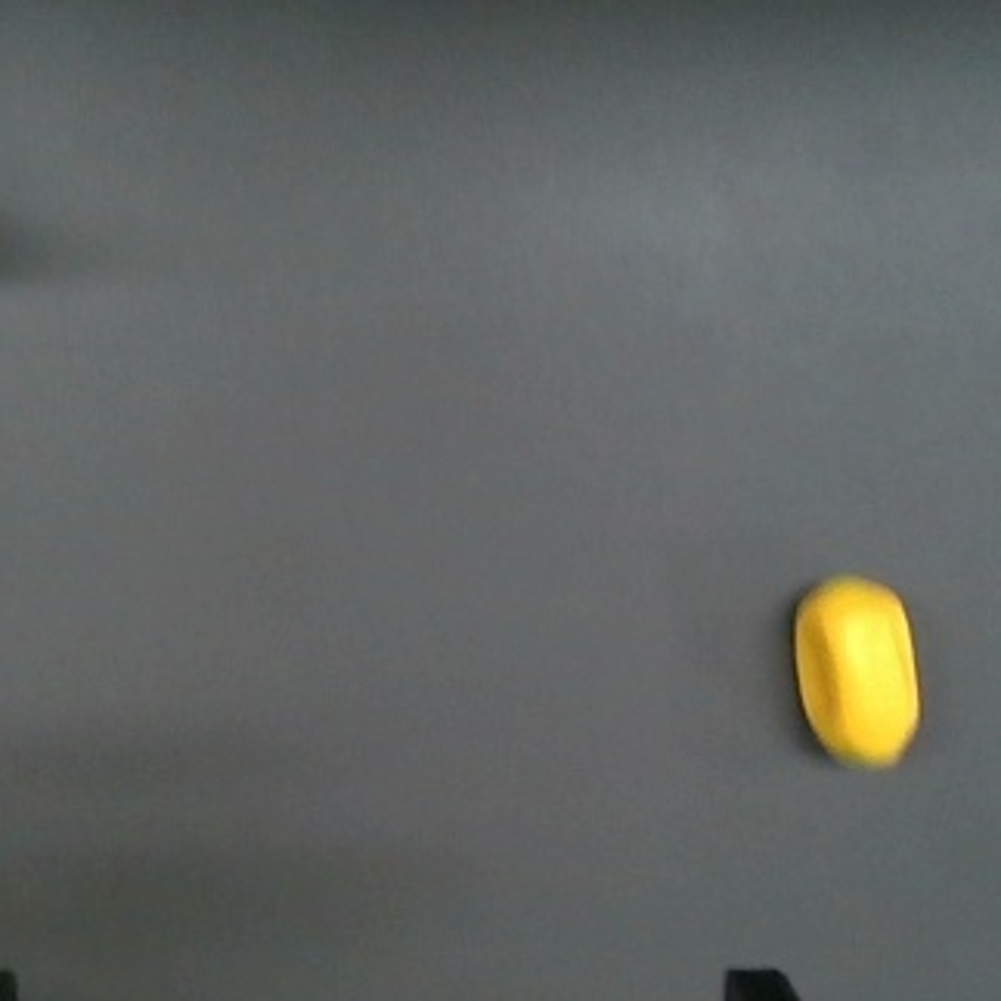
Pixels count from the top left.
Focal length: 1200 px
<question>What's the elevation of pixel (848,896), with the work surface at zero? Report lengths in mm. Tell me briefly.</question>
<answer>Its height is 0 millimeters.</answer>
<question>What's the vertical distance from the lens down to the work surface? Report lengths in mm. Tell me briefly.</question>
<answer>It's 538 millimeters up.</answer>
